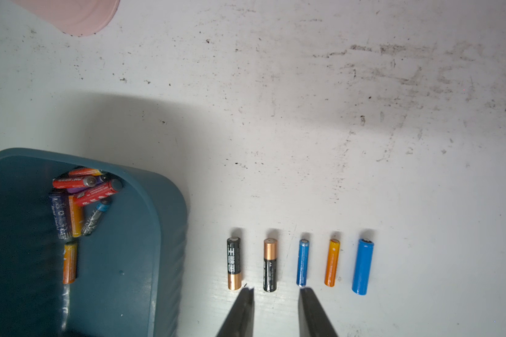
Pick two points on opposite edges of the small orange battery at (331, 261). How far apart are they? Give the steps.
Actual span ≈ 4.6 cm
Edge pixels: (328, 286), (335, 239)
Span in the image = √((335 - 328)² + (286 - 239)²) = 48 px
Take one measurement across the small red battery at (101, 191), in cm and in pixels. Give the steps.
Actual span ≈ 5.1 cm
Edge pixels: (74, 202), (121, 183)
Span in the image = √((121 - 74)² + (202 - 183)²) = 51 px
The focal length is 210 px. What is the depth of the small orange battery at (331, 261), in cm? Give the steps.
Depth = focal length × actual span / span in the image = 210 × 4.6 / 48 = 20.1 cm
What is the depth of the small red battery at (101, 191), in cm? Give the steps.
Depth = focal length × actual span / span in the image = 210 × 5.1 / 51 = 21.0 cm
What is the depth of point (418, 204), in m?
0.202
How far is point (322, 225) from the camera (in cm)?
21.0
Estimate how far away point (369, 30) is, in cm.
19.1
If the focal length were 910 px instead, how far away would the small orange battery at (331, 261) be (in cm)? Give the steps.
Depth = focal length × actual span / span in the image = 910 × 4.6 / 48 = 87.2 cm
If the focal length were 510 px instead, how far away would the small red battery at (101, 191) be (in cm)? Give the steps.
Depth = focal length × actual span / span in the image = 510 × 5.1 / 51 = 51.0 cm
